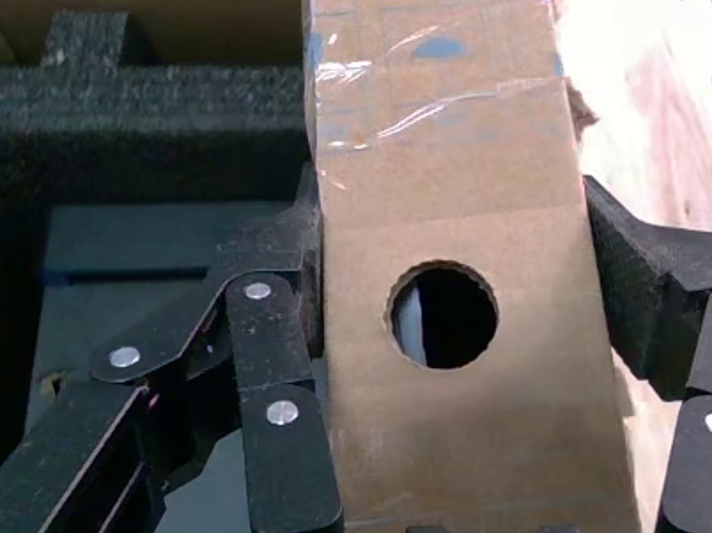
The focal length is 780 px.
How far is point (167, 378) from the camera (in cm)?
10.4
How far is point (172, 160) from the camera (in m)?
0.426
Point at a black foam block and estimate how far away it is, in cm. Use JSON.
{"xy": [87, 130], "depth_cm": 40.0}
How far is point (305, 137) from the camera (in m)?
0.411
